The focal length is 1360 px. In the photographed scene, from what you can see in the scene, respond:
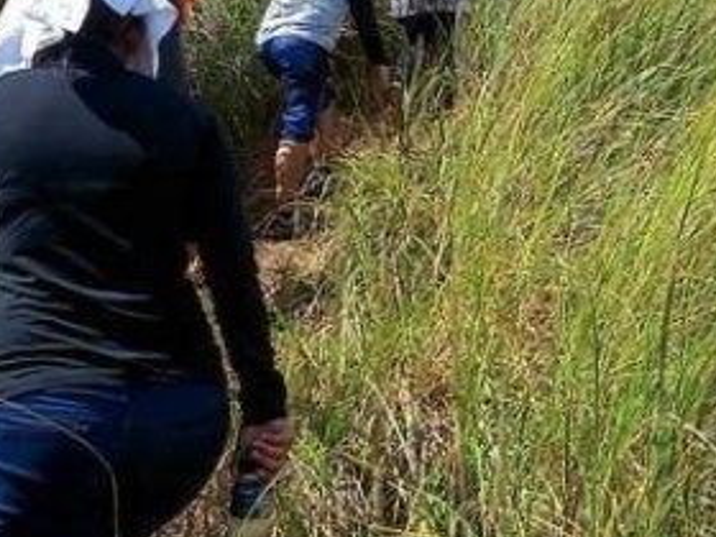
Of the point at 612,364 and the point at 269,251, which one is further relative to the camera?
the point at 269,251

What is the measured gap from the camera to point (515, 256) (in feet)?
10.6

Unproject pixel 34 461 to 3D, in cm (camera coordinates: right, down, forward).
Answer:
(-58, 35, 256)

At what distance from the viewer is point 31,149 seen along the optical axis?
2611 millimetres

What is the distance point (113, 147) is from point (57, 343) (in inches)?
15.0

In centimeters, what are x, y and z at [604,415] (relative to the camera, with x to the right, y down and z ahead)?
(44, 26, 240)

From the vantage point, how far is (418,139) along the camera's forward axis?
16.4ft

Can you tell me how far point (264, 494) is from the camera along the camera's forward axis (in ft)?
9.24

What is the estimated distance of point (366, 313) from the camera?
150 inches

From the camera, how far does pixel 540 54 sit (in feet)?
14.4

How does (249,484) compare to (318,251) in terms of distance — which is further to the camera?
(318,251)

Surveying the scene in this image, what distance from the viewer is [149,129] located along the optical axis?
103 inches

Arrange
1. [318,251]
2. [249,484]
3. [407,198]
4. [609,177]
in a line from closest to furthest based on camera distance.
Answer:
1. [249,484]
2. [609,177]
3. [407,198]
4. [318,251]

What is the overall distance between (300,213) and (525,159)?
91.6 inches

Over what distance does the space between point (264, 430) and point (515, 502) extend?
1.97 ft

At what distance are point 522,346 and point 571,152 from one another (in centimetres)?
94

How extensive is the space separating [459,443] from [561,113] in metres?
1.50

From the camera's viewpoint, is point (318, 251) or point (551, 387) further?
point (318, 251)

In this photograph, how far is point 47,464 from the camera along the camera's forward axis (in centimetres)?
256

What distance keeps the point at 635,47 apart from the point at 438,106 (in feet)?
3.88

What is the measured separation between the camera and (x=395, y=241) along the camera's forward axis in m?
4.22

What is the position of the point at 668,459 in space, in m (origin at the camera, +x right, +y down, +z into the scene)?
(0.52, 0.32, 2.27)

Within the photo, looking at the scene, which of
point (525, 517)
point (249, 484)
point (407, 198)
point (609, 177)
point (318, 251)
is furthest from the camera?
point (318, 251)
